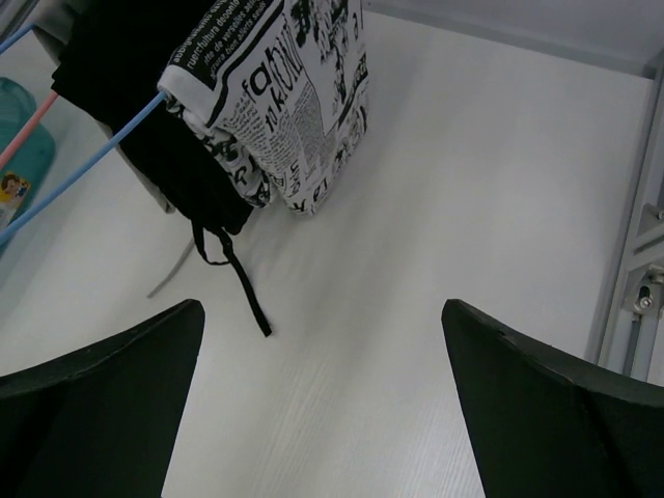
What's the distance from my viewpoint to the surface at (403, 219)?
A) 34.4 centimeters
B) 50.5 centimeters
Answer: B)
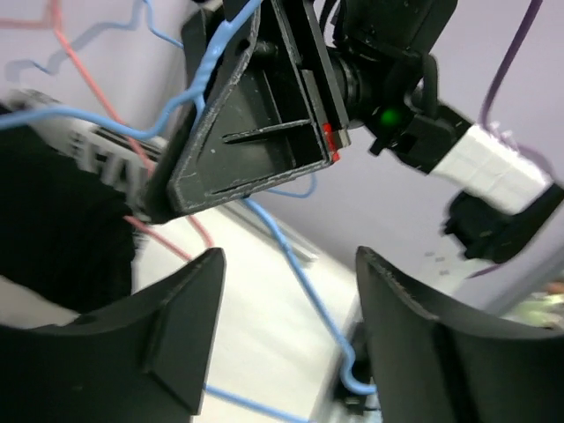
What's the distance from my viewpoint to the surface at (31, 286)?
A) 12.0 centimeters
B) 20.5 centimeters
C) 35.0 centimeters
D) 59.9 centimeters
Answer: C)
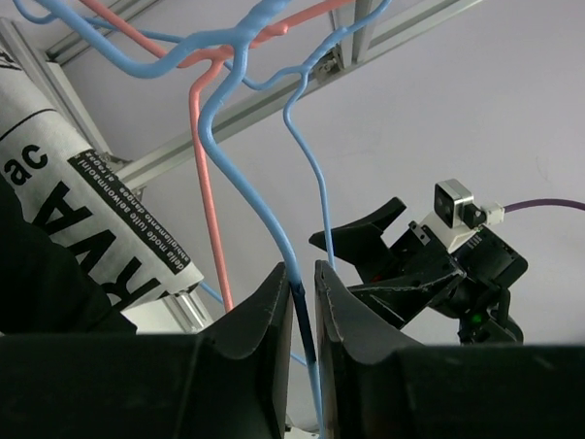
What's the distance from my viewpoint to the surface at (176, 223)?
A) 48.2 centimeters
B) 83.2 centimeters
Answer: B)
